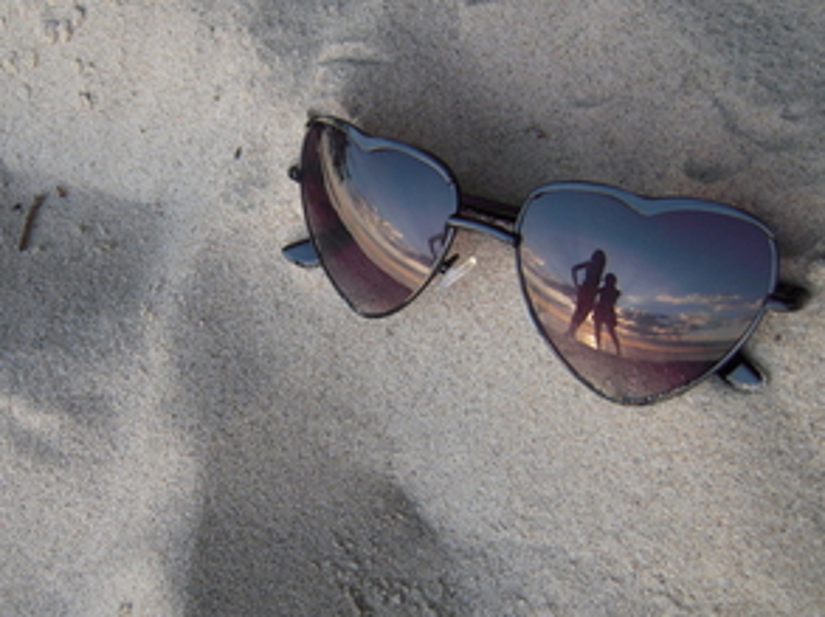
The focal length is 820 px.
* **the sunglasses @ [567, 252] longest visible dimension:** 0.13 meters
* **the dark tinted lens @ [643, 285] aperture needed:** 0.06 meters
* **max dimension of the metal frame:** 0.14 meters
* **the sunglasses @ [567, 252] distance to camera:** 0.21 meters
